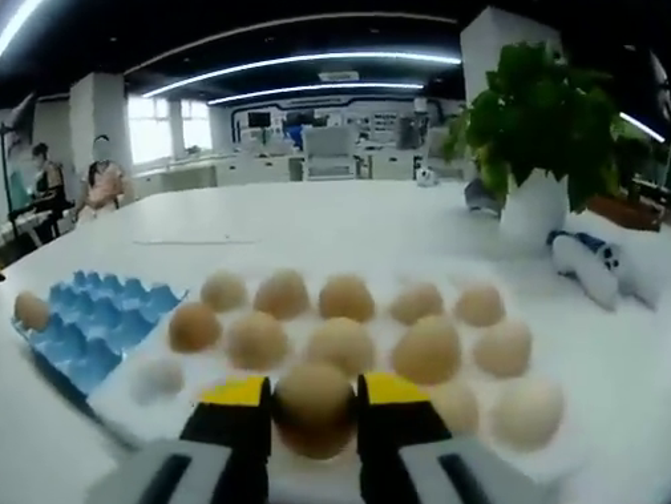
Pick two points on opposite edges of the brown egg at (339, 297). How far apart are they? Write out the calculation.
Actual span ≈ 3.7 cm
Edge pixels: (319, 297), (372, 297)
Span in the image = 372 - 319 = 53 px
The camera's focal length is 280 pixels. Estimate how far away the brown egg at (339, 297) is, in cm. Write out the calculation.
Distance from the camera = focal length * actual span / span in the image = 280 * 3.7 / 53 = 19.5 cm
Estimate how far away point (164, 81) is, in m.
4.093
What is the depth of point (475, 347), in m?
0.129
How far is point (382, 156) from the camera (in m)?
2.308
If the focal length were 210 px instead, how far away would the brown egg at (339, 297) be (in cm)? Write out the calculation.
Distance from the camera = focal length * actual span / span in the image = 210 * 3.7 / 53 = 14.7 cm
